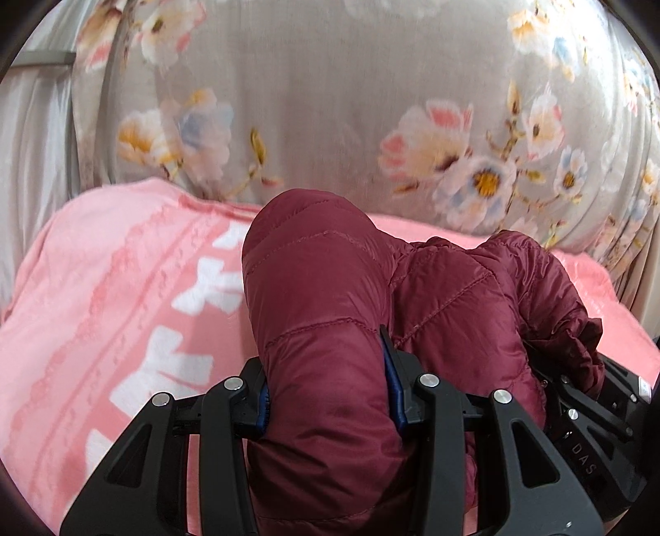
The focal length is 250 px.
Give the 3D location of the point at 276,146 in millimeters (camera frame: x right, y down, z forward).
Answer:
(-96, -217, 412)

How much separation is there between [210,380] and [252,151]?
386mm

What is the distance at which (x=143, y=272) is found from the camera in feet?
0.94

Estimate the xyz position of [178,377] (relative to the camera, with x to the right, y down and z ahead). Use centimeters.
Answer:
(-14.7, 10.6, 19.6)

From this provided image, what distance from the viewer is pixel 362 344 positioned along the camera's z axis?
0.09 m

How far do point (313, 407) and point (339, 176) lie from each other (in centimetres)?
43.9

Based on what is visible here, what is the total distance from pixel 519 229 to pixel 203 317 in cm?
73.7

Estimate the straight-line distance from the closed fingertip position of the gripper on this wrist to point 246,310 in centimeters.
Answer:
19.9

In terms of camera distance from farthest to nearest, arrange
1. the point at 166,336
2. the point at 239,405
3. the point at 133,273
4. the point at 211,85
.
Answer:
1. the point at 211,85
2. the point at 133,273
3. the point at 166,336
4. the point at 239,405

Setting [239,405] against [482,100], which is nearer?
[239,405]

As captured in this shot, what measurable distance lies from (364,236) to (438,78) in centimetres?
38.2

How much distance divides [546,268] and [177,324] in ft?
1.19

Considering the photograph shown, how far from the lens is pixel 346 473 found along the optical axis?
0.180 ft

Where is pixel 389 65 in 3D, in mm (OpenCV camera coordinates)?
(96, -326, 305)

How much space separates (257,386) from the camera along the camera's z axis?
8.0cm

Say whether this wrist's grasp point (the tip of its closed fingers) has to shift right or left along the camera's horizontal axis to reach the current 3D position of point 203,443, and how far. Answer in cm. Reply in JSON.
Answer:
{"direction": "left", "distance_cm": 3.2}

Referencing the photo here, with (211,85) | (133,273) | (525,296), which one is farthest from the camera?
(211,85)

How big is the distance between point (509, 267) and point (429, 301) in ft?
0.22

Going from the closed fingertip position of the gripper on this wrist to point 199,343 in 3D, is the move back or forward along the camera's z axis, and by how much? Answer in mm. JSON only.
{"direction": "forward", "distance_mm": 110}

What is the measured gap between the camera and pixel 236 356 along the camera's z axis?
24.0cm

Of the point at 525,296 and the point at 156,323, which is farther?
the point at 156,323

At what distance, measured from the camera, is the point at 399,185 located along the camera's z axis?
46.8 cm

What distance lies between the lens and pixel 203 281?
32.3 cm

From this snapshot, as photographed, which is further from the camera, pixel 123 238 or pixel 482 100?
pixel 482 100

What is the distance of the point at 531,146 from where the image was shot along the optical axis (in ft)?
1.27

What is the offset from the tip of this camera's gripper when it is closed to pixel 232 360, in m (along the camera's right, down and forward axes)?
(-0.101, 0.061, 0.103)

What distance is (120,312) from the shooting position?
0.794 feet
